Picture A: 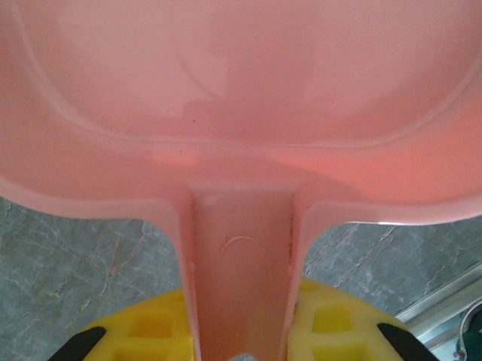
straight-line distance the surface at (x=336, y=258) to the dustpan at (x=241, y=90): 206 mm.
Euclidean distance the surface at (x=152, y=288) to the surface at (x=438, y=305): 246 mm.
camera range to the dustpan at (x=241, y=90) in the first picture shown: 78 mm.
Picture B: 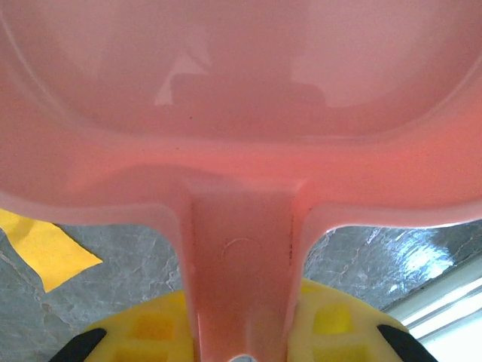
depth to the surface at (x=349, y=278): 179 mm.
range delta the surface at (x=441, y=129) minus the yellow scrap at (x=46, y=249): -74 mm.
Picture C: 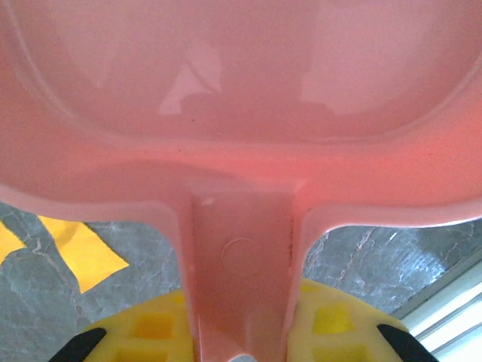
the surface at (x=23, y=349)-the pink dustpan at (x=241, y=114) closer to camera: The pink dustpan at (x=241, y=114).
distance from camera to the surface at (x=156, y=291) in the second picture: 176 mm.
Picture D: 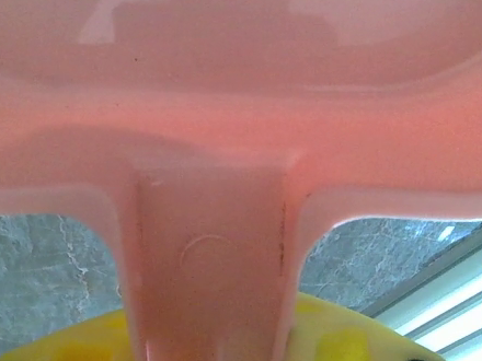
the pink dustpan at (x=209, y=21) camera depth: 74 mm.
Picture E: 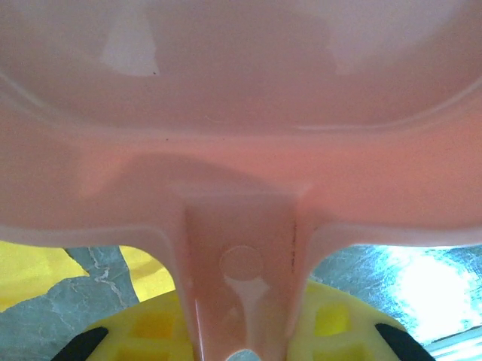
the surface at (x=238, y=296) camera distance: 67 mm.
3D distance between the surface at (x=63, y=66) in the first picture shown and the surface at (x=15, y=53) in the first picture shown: 10 mm.
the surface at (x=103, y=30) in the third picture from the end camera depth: 71 mm.
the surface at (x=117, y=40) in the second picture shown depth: 74 mm.
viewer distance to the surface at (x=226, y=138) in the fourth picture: 65 mm.
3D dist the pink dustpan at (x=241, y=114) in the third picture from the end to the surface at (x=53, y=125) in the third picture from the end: 48 mm.
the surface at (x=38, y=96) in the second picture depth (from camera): 76 mm.
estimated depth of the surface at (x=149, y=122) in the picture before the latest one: 67 mm.
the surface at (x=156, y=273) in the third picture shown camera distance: 188 mm.
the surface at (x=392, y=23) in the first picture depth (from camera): 71 mm.
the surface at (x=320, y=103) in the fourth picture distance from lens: 76 mm.
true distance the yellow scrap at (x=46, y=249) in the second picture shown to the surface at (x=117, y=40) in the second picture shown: 119 mm.
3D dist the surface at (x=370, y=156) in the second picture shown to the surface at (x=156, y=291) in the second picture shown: 150 mm.
